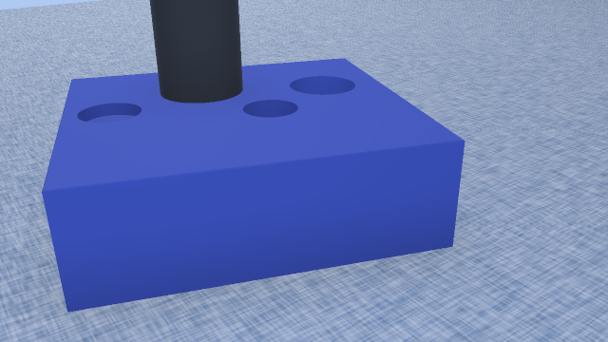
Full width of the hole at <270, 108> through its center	0.03 m
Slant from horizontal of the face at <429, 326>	0°
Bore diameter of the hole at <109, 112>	0.03 m
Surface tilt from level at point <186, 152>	0°
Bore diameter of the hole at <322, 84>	0.04 m
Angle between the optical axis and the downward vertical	65°
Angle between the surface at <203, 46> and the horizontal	90°
